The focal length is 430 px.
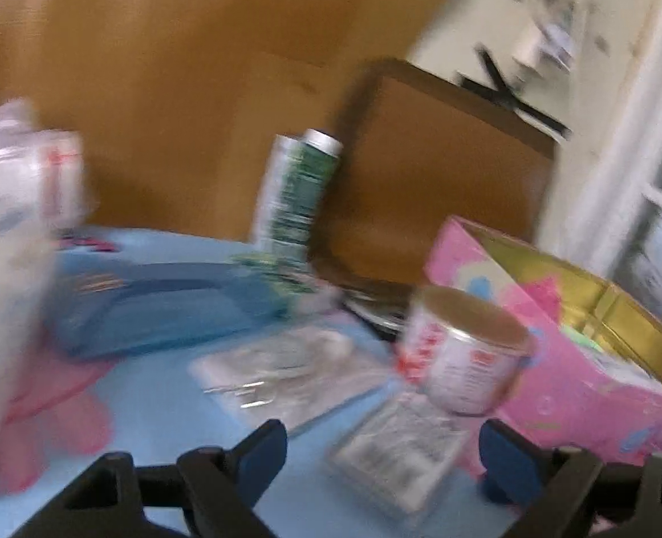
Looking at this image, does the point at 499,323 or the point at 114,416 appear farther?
the point at 499,323

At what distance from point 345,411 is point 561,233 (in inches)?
23.51

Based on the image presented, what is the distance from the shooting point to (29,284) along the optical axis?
16.6 cm

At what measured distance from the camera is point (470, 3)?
425mm

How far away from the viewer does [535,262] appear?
49.0cm

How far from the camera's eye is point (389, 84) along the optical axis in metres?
0.431

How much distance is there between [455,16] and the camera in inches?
16.93

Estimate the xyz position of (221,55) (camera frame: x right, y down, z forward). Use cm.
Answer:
(-11.4, -21.4, 37.6)

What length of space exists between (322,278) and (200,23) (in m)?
0.282

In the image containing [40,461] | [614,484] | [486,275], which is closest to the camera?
[614,484]

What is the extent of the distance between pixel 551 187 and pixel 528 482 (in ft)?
1.921

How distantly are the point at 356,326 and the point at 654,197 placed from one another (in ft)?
1.895

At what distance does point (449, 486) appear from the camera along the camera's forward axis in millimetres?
181

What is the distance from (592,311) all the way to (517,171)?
23.0 centimetres

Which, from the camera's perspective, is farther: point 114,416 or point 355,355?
point 355,355

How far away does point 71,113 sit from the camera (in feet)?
1.141

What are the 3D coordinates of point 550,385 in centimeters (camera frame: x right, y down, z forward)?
(13.3, 6.9, 22.7)

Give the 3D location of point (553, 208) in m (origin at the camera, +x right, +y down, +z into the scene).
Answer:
(0.357, -0.108, 0.623)

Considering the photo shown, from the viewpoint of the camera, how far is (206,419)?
0.183 m

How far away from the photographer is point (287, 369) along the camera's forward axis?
239mm

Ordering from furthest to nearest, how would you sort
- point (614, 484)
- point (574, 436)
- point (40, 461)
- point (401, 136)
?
point (401, 136) → point (574, 436) → point (40, 461) → point (614, 484)

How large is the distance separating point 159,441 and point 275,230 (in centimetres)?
26.9

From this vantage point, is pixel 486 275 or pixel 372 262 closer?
pixel 486 275
